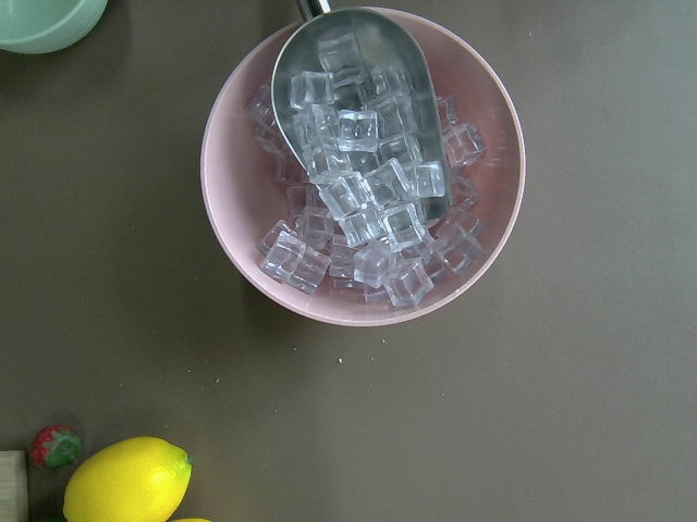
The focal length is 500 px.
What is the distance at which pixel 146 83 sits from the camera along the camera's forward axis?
415 millimetres

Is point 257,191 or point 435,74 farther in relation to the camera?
point 257,191

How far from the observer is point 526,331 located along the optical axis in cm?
39.1

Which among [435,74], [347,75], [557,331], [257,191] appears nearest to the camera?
[347,75]

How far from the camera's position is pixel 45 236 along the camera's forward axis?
40.9 cm

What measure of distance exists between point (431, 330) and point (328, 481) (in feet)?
0.463

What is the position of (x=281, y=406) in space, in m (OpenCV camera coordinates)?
(-0.053, 0.115, 0.393)

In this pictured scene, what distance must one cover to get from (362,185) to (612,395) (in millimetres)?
255

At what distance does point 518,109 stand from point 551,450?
0.268 metres

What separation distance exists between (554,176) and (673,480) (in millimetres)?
248

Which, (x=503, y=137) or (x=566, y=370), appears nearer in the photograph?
(x=503, y=137)

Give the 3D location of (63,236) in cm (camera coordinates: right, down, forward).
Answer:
(-23.2, -1.9, 40.8)

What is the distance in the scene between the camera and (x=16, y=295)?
0.406 metres

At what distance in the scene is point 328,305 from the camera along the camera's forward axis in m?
0.332

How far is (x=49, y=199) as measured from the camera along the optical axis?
411mm

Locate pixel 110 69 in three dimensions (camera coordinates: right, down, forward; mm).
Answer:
(-198, -158, 417)

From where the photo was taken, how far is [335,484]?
0.387 meters

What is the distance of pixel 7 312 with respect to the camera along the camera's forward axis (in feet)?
1.330

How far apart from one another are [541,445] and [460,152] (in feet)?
0.756

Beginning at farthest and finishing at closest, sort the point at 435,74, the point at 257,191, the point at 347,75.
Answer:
the point at 257,191
the point at 435,74
the point at 347,75

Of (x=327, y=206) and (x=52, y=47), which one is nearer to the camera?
(x=327, y=206)

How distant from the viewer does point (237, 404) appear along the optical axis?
39.4 centimetres

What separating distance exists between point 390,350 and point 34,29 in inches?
15.36
